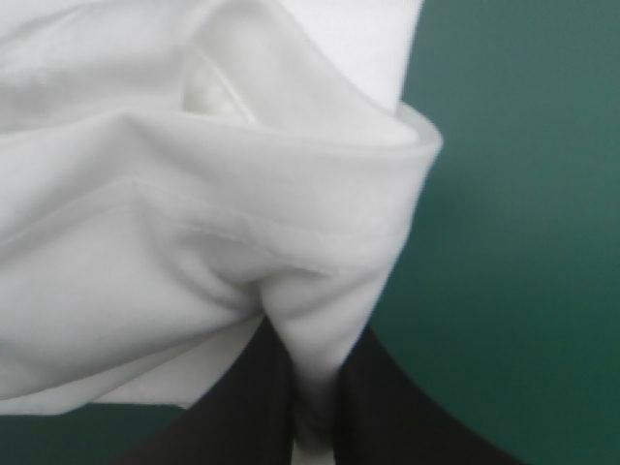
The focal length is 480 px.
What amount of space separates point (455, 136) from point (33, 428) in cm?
18.7

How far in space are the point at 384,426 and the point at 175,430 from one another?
29mm

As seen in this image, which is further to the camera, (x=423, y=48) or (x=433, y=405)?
(x=423, y=48)

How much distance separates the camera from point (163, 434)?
0.215ft

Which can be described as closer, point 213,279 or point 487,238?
point 213,279

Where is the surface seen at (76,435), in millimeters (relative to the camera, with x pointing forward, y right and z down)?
(184, -89, 86)

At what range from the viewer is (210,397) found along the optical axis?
7.7 centimetres

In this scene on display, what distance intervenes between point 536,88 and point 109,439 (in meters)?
0.20

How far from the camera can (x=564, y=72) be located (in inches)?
5.78

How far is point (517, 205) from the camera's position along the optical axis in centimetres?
15.9

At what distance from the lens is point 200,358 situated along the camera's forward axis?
0.14 metres

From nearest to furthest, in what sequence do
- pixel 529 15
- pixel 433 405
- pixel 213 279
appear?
pixel 433 405
pixel 213 279
pixel 529 15

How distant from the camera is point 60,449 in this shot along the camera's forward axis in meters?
0.19

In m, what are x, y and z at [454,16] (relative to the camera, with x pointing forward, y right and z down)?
(0.143, 0.043, -0.057)

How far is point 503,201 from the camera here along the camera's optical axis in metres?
0.16

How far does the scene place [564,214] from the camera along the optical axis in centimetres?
15.9

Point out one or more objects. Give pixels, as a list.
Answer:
- T-shirt (224, 232)
